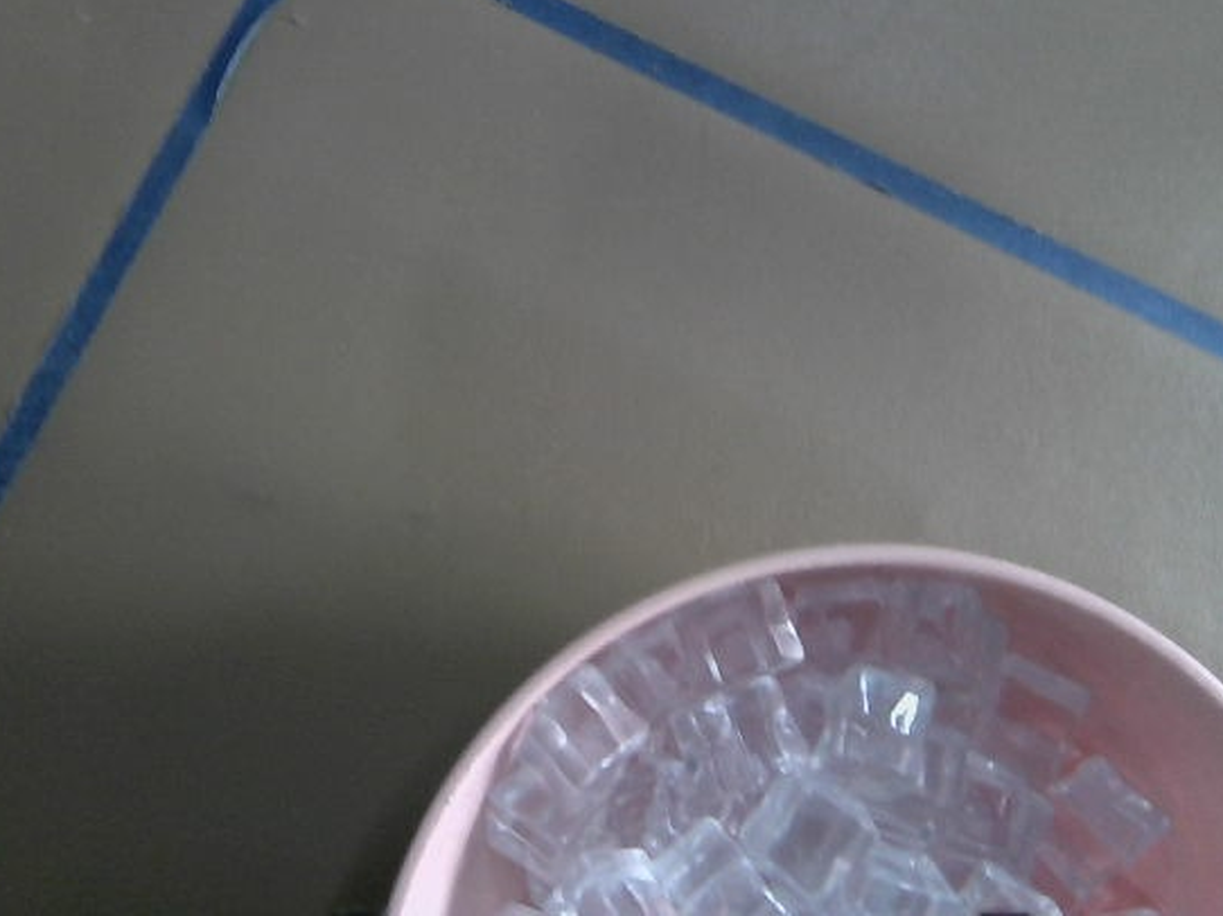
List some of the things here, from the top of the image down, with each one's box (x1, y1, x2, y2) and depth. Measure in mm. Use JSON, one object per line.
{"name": "clear plastic cube", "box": [790, 578, 900, 675], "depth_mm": 251}
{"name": "clear plastic cube", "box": [679, 580, 803, 686], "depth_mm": 249}
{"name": "clear plastic cube", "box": [596, 618, 713, 720], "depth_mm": 251}
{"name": "clear plastic cube", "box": [817, 666, 934, 792], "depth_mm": 244}
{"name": "clear plastic cube", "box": [521, 666, 648, 790], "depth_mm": 246}
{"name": "clear plastic cube", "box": [485, 751, 587, 878], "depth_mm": 251}
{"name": "clear plastic cube", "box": [932, 754, 1052, 882], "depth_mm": 255}
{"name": "clear plastic cube", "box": [1042, 756, 1171, 900], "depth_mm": 257}
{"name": "clear plastic cube", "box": [740, 774, 878, 907], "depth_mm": 243}

